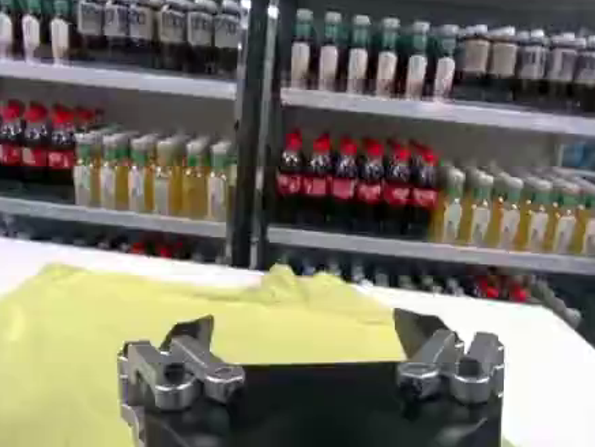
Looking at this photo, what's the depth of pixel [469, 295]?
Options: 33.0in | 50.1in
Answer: 50.1in
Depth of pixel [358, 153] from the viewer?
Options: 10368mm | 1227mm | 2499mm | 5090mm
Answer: 1227mm
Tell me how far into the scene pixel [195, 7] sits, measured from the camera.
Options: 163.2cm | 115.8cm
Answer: 115.8cm
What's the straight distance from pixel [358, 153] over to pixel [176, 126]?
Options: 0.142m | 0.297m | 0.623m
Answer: 0.623m
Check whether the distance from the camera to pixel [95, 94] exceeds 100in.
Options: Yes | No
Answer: No
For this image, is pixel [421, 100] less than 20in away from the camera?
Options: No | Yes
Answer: No
